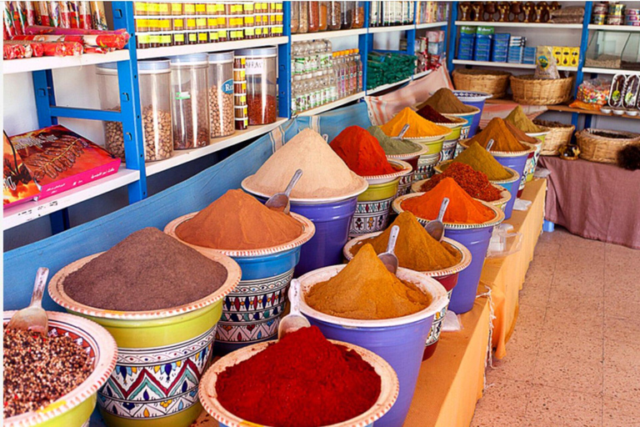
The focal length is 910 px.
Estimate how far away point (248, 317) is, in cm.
219.9
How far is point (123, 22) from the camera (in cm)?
243.3
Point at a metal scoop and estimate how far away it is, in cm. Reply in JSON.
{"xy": [34, 308], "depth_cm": 174.9}
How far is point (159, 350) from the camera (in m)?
1.844
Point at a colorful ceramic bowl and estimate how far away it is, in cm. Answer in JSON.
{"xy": [254, 288], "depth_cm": 218.1}
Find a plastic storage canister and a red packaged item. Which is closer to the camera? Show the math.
Plastic storage canister: at (149, 108), depth: about 259.6 cm
Red packaged item: at (62, 159), depth: about 234.1 cm
Compare the depths: 234.1 < 259.6
Answer: red packaged item
